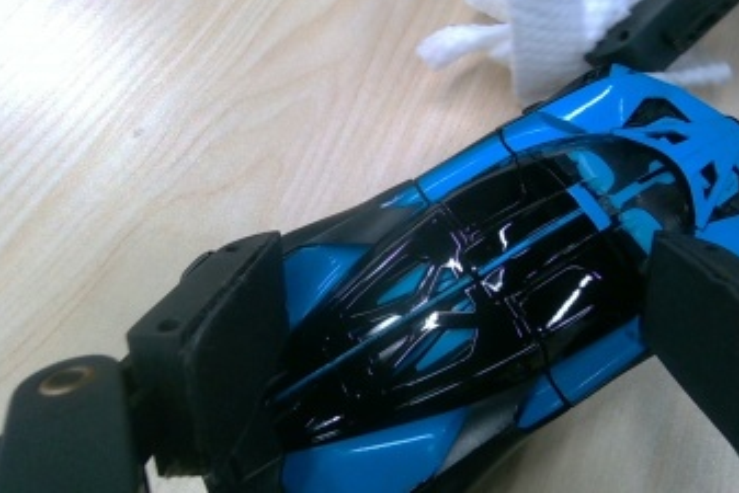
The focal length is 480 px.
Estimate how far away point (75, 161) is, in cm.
14.7
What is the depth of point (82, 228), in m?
0.14
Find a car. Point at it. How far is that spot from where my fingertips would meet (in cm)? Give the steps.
Where the fingertips would meet: at (459, 261), depth ≈ 11.4 cm
Car: at (465, 285), depth ≈ 9.5 cm
Ahead = object depth − fingertip depth = 9.5 − 11.4 = -1.9 cm
Right of the fingertips ≈ 0.0 cm
Down from the fingertips ≈ 0.4 cm
Distance = √(ahead² + right² + down²) = √((-1.9)² + 0.0² + 0.4²) = 1.9 cm
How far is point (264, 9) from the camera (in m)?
0.17
